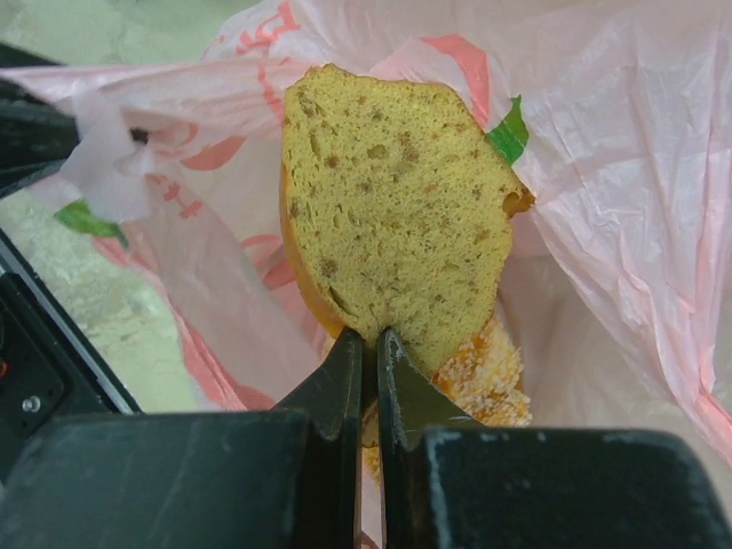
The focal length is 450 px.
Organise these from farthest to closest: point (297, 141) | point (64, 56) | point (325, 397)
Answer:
point (64, 56)
point (297, 141)
point (325, 397)

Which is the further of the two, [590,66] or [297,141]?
[590,66]

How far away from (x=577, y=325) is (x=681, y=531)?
272mm

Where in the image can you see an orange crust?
[308, 278]

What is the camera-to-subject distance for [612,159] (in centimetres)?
25.6

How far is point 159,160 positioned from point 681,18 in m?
0.286

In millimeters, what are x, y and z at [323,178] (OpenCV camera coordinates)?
(-14, -28, 123)

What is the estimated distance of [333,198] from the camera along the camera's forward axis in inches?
4.89

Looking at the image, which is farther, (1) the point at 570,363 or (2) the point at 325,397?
(1) the point at 570,363

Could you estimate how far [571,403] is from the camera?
0.276 meters

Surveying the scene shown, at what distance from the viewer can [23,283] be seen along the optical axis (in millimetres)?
401

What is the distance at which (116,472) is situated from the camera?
3.1 centimetres

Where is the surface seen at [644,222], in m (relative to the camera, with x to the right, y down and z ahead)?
(0.152, -0.033, 0.251)

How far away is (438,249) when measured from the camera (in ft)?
0.432

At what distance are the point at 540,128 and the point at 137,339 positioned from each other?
34.1 centimetres

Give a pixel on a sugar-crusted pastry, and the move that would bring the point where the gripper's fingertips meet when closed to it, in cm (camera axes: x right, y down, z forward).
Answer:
(487, 375), offset (5.5, 2.7, 6.6)

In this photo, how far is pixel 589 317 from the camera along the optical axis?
278 millimetres

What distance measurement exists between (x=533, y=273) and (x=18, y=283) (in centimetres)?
43.8

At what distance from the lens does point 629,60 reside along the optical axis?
0.848 ft
